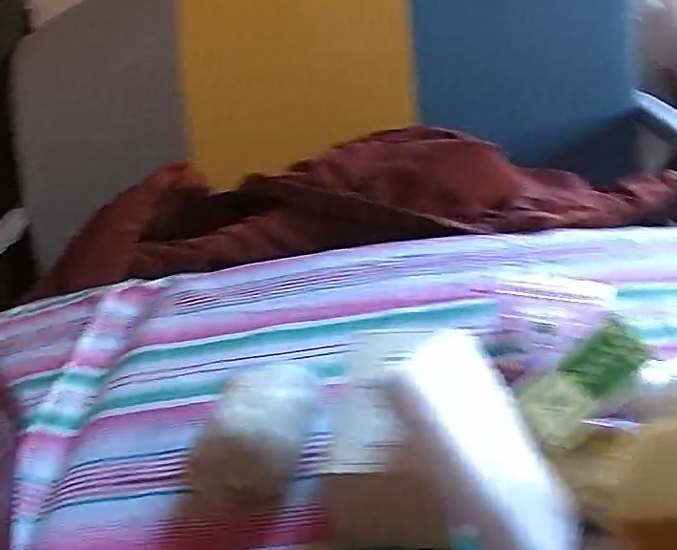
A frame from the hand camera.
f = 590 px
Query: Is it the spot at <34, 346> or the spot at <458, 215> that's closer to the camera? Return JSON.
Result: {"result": "spot at <34, 346>"}
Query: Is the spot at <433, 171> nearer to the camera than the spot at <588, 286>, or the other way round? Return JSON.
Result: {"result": "spot at <588, 286>"}
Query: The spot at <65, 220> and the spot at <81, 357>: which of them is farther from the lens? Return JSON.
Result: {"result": "spot at <65, 220>"}
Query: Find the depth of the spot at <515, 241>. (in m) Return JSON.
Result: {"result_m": 0.460}
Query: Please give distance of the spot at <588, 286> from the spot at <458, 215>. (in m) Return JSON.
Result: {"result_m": 0.248}
